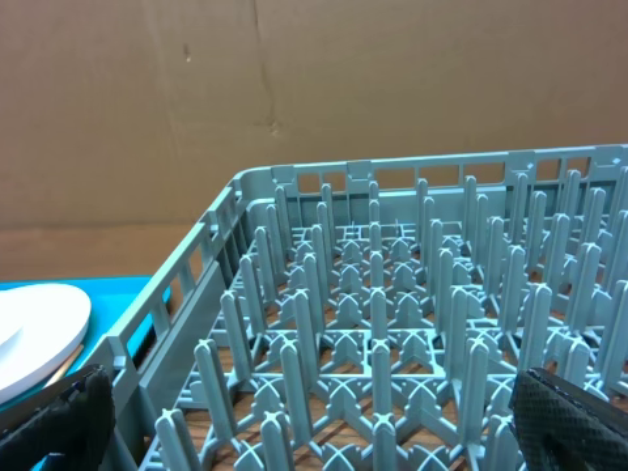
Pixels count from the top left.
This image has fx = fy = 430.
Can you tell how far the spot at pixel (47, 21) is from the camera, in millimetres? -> about 564 mm
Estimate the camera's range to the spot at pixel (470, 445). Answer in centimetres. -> about 25.9 cm
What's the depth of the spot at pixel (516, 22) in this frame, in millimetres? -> about 496 mm
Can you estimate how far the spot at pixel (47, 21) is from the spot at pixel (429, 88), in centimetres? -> about 51.6 cm
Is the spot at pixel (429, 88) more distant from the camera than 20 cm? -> yes
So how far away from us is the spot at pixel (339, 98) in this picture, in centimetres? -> about 55.9 cm
